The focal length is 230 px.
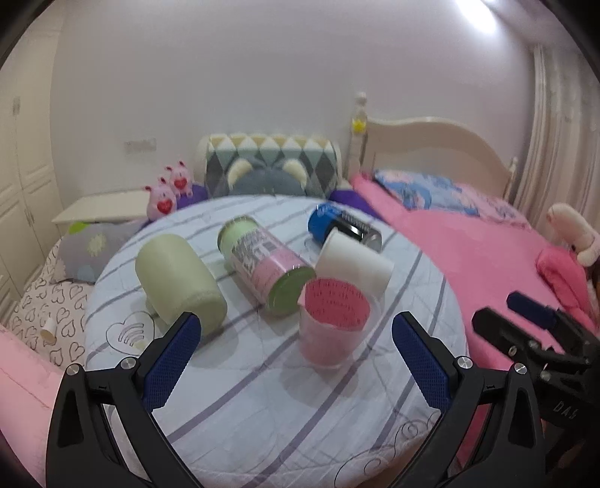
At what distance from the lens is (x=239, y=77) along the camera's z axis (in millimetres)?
961

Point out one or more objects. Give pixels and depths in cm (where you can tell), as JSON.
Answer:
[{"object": "pale green cup", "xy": [176, 282], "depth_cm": 19.0}, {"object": "round striped table", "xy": [263, 405], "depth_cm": 15.8}, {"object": "blue can", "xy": [343, 227]}, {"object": "pink paper liner", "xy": [332, 330], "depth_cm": 16.6}, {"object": "white paper cup", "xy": [354, 265], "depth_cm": 25.8}]

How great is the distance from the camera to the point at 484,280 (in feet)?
1.880

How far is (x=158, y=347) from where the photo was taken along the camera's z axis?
0.074 m

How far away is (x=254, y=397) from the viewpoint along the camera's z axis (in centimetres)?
16.4

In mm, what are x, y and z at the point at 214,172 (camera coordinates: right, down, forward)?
(-390, -355, 1035)

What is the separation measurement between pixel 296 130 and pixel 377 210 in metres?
0.629

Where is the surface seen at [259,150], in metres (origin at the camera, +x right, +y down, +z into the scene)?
(-0.177, -0.470, 1.058)

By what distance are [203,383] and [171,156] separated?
1.345 metres

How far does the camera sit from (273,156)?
1061 millimetres

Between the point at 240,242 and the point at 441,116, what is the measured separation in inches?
63.94

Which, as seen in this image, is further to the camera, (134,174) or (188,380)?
(134,174)

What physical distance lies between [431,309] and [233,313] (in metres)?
0.252

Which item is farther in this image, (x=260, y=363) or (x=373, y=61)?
(x=373, y=61)

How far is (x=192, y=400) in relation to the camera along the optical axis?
0.150 m

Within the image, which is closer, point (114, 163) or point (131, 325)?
point (131, 325)

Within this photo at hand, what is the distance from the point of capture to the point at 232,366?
18.7 cm

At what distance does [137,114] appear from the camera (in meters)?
0.962
